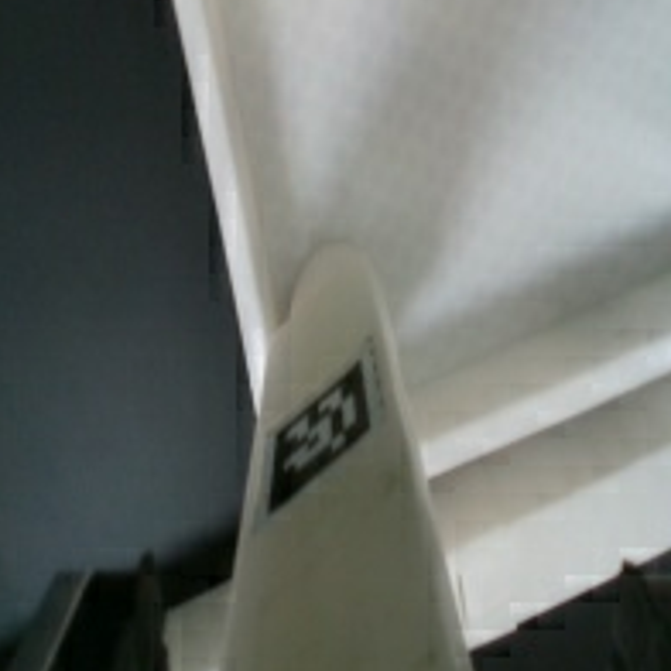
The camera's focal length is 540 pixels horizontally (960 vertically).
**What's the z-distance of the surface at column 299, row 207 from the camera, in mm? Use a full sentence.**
The surface at column 299, row 207 has a depth from the camera of 176 mm.

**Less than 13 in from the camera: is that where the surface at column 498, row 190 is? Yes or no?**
Yes

